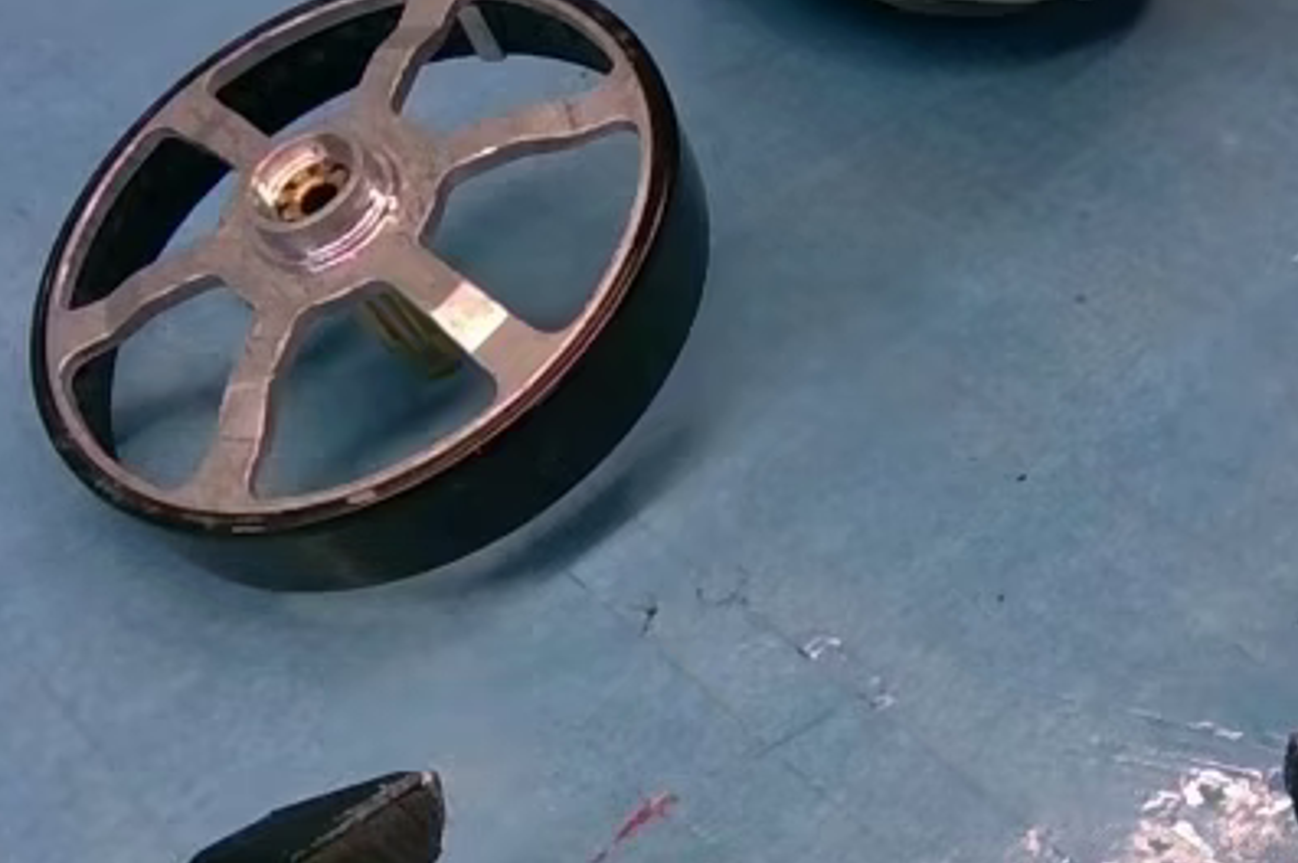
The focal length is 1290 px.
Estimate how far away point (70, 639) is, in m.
0.136
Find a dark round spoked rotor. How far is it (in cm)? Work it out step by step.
Position in the image: (331, 214)
Edge pixels: (141, 518), (627, 33)
Apparent span = √((627 - 141)² + (518 - 33)²) = 687 px
Physical span ≈ 7.6 cm
Distance from the camera = focal length · physical span / apparent span = 1290 · 7.6 / 687 = 14.3 cm
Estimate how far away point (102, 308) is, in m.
0.146
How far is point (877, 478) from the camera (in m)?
0.147
